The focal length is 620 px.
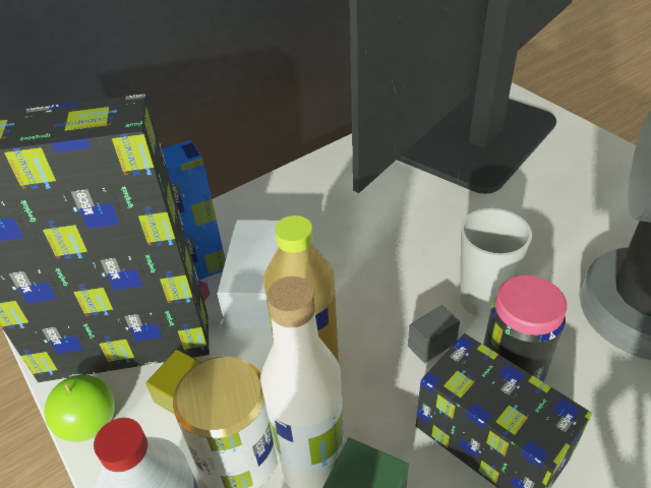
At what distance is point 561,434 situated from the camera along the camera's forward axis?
486mm

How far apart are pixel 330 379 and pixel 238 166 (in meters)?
0.62

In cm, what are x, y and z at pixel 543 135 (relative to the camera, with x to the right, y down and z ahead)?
(31.0, -15.4, 88.7)

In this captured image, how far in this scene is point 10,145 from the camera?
0.45 m

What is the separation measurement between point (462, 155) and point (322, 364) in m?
0.51

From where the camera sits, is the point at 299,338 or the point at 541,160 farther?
the point at 541,160

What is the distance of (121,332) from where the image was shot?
60.5cm

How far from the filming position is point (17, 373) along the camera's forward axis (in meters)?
1.73

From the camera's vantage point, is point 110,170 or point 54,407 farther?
point 54,407

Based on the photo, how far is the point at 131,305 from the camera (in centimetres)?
58.1

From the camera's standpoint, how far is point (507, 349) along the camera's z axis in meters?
0.56

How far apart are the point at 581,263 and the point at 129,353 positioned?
0.51m

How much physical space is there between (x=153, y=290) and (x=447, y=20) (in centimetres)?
42.1

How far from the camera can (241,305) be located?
0.65 meters

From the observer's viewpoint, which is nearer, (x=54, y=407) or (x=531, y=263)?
(x=54, y=407)

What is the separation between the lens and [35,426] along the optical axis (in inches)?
63.19

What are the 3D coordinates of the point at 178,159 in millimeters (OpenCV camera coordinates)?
(-147, -85, 625)
